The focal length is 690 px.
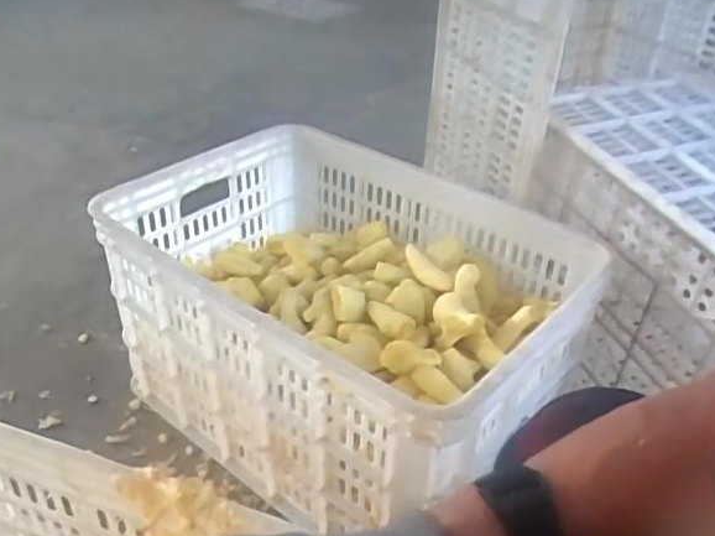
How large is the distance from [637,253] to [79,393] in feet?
2.42

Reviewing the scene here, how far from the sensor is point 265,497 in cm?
81.1

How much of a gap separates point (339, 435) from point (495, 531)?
1.355 feet

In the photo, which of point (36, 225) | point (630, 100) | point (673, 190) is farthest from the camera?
point (36, 225)

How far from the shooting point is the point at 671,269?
0.73 meters

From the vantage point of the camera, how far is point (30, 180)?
144.0cm

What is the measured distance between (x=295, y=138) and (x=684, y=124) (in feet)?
1.75

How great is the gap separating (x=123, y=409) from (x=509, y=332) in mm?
521

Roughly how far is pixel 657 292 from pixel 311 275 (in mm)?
424

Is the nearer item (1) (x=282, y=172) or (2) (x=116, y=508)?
(2) (x=116, y=508)

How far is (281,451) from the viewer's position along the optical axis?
29.22 inches

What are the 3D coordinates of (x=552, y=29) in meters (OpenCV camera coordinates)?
(0.239, -0.292, 0.861)

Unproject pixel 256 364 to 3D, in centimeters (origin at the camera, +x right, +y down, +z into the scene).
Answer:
(-10.1, 9.7, 69.2)

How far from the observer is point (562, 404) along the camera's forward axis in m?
0.38

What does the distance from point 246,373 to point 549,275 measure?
0.38 meters

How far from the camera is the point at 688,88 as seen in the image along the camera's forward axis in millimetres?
1024

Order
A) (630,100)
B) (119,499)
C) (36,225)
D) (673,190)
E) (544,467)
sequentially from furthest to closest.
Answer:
(36,225)
(630,100)
(673,190)
(119,499)
(544,467)

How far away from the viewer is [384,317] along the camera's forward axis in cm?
78.0

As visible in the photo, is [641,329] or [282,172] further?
[282,172]

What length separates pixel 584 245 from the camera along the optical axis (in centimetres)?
79.0

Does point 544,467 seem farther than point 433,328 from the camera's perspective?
No

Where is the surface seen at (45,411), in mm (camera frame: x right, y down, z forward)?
(-418, 192, 922)

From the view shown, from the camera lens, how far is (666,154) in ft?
2.77
